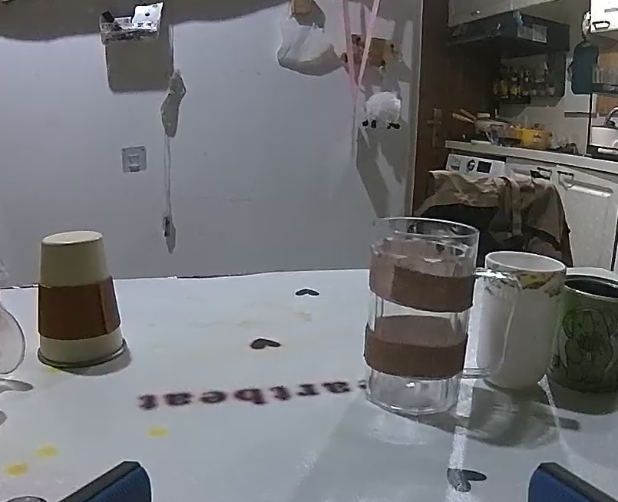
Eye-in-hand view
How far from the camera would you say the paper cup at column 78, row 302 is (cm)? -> about 44.2 centimetres
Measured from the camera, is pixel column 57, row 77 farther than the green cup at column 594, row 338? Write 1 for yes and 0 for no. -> 1
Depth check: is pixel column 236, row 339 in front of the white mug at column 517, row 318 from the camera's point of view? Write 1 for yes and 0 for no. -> 0
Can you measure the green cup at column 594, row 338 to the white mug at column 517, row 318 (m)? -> about 0.074 metres
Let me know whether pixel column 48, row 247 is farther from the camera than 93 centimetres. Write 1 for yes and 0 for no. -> 0
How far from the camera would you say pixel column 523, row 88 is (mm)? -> about 3212 millimetres
